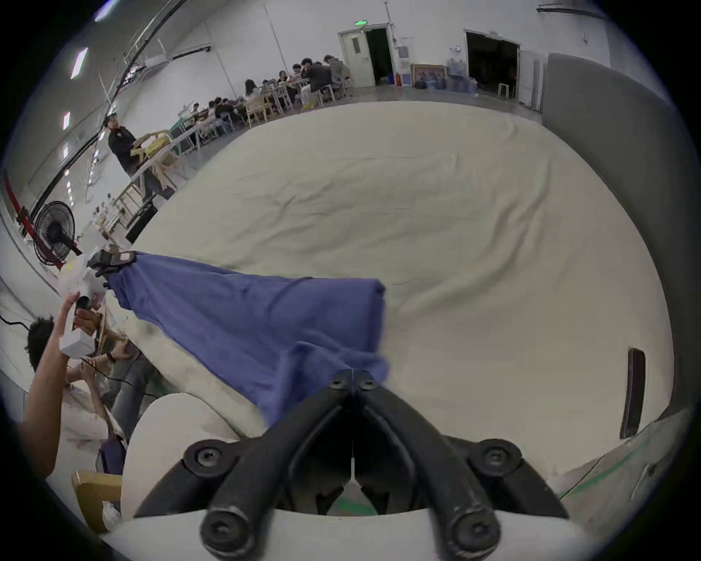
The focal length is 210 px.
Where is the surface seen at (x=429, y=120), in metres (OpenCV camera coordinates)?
(0.298, -0.604, 0.597)

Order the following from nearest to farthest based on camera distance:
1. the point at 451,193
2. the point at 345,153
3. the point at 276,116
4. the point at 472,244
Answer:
the point at 472,244 → the point at 451,193 → the point at 345,153 → the point at 276,116

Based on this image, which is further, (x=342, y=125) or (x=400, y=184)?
(x=342, y=125)

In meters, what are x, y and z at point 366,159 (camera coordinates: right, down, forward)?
(0.039, -0.299, 0.457)

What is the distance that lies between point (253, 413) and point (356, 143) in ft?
2.199

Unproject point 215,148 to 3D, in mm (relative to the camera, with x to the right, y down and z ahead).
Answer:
(-3290, -3234, 3698)

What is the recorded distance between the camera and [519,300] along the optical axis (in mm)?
210

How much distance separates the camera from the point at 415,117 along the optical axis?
2.076 feet

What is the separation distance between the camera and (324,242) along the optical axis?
32.5 centimetres

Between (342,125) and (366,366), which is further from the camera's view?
(342,125)

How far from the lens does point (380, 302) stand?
0.221 m

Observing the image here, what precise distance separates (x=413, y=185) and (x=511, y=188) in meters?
0.219

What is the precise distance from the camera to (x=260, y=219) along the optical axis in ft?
1.312

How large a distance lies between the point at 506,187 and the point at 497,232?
16.0 cm

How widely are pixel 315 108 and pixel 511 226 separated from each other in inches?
189.79

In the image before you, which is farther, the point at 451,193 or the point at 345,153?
the point at 345,153

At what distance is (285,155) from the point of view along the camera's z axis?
596 millimetres

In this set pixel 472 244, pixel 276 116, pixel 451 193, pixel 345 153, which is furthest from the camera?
pixel 276 116

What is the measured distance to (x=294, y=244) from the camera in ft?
1.101

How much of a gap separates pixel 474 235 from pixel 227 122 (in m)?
6.658

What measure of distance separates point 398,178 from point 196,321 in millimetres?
467

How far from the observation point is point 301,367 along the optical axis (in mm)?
154

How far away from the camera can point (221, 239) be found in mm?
399
